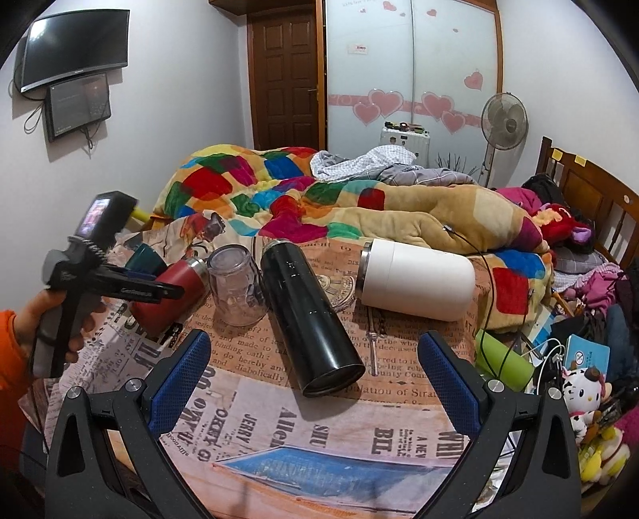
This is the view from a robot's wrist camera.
Input: If the arm swaps the places of the red cup seen at (158, 315) and the black flask seen at (312, 319), which way does the red cup seen at (158, 315) travel in the image, right or left?
Output: Right.
Input: Is it wrong to say the black flask seen at (312, 319) isn't to the right of the red cup seen at (158, 315)?
Output: Yes.
